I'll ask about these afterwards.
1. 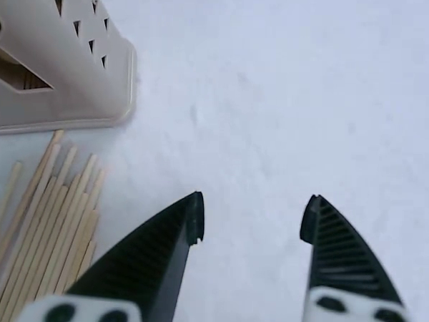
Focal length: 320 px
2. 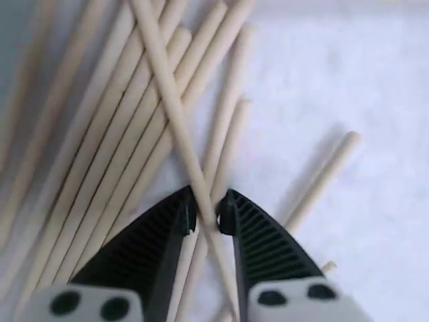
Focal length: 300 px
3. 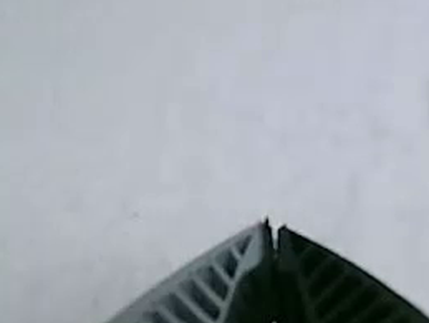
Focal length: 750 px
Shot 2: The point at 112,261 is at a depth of 90 millimeters.
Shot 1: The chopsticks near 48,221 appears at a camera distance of 238 millimeters.
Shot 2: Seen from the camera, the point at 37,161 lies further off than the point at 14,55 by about 22 millimeters.
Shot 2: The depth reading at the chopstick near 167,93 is 112 millimeters.
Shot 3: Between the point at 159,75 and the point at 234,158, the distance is 60 millimeters.
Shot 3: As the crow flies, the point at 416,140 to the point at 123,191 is 110 millimeters.
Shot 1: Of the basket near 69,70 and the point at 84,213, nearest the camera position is the basket near 69,70.
